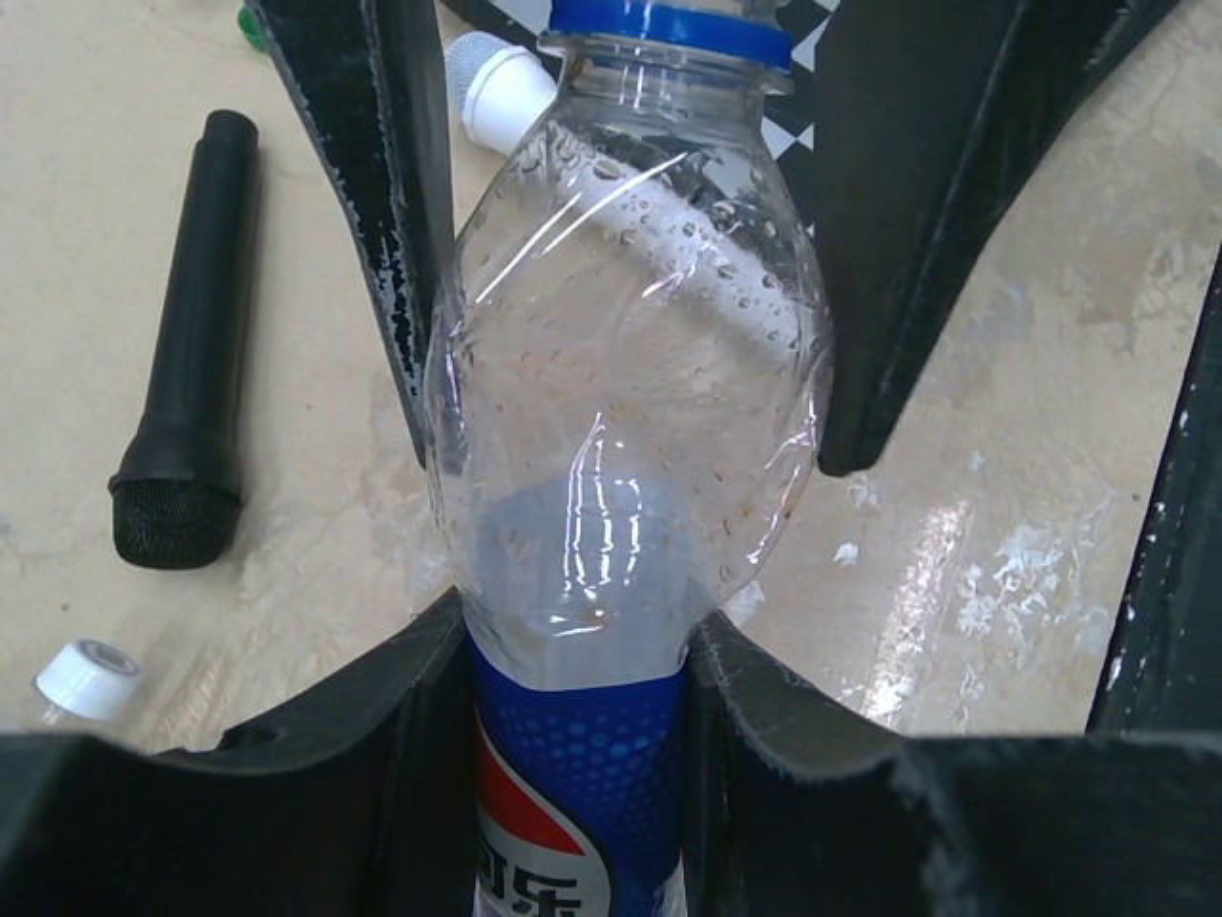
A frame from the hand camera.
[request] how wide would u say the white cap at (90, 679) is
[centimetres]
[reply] 3.0 cm
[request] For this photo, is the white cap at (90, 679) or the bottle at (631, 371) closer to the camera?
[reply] The bottle
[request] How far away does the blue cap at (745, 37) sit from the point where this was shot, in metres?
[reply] 0.082 m
